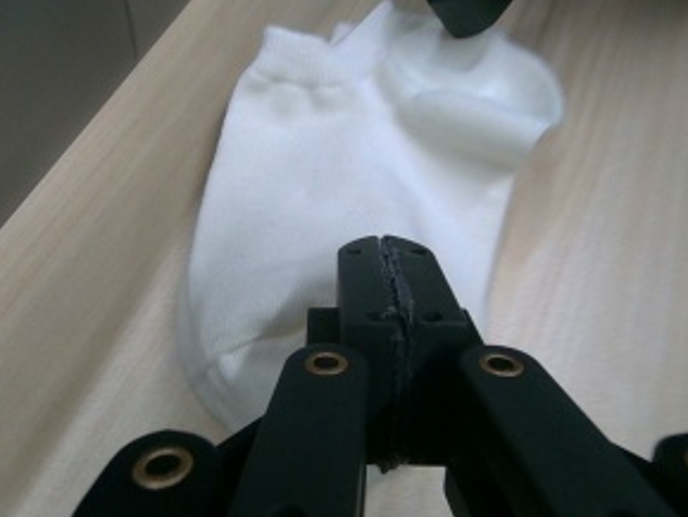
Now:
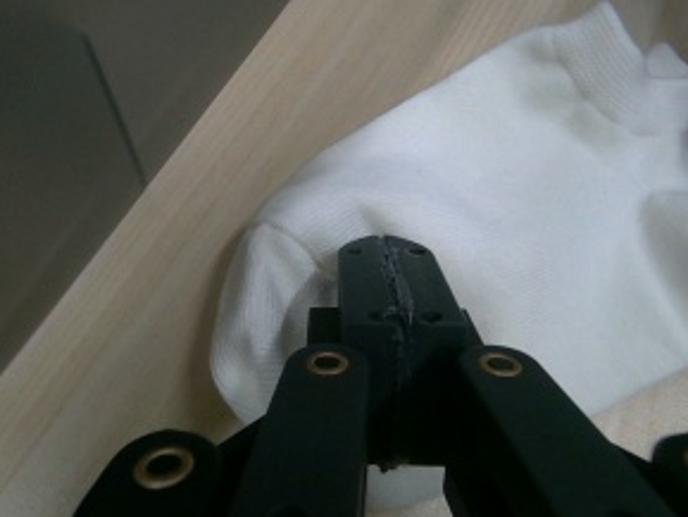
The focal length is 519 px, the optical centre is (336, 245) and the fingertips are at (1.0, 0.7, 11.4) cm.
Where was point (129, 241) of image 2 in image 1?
out of view
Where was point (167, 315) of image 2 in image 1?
[1, 355]
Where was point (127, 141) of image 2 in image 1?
out of view
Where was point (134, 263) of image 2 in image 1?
out of view
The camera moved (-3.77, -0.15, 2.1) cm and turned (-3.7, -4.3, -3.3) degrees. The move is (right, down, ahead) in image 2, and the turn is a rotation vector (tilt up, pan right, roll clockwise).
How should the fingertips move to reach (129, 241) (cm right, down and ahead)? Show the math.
Match in image 1: out of view, so can't triangulate
Depth by eye ≈ 11.9 cm
Right of the camera = (x - centre x) * depth / focal length = (129 - 336) * 11.9 / 519 = -4.7 cm
Down from the camera = (y - centre y) * depth / focal length = (241 - 245) * 11.9 / 519 = -0.1 cm
Offset = (right, down, depth) - fingertips = (-4.7, -0.1, 11.9) - (1.0, 0.7, 11.4) = (-5.7, -0.8, 0.5) cm
Is that point where the fingertips would close? no
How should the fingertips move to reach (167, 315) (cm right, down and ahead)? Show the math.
Match in image 1: (1, 355)
Lens distortion: small
Corrected for the turn = (1, 355) rotated by (3.7, 4.3, 3.3) degrees = (52, 299)
Parallax in x = 52 - 167 = -115 px
Pixels from centre = 52 - 336 = -284 px
Depth = (focal length * move right - pixels from centre * move ahead) / parallax = (519 * (-3.77) - (-284) * 2.1) / (-115) = (-1956.63 - (-596.4)) / (-115) = -1360.23 / (-115) = 11.8 cm
Right of the camera = (x - centre x) * depth / focal length = (167 - 336) * 11.8 / 519 = -3.8 cm
Down from the camera = (y - centre y) * depth / focal length = (315 - 245) * 11.8 / 519 = 1.6 cm
Offset = (right, down, depth) - fingertips = (-3.8, 1.6, 11.8) - (1.0, 0.7, 11.4) = (-4.8, 0.9, 0.4) cm
Is that point where the fingertips would close? maybe
